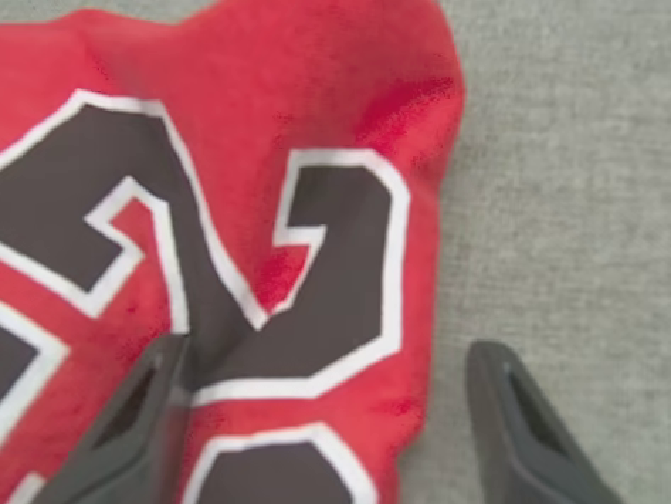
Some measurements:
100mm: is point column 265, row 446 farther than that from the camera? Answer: no
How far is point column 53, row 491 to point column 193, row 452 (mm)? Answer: 19
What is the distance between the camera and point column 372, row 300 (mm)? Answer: 95
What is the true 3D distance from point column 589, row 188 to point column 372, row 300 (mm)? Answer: 44
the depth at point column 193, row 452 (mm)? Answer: 89
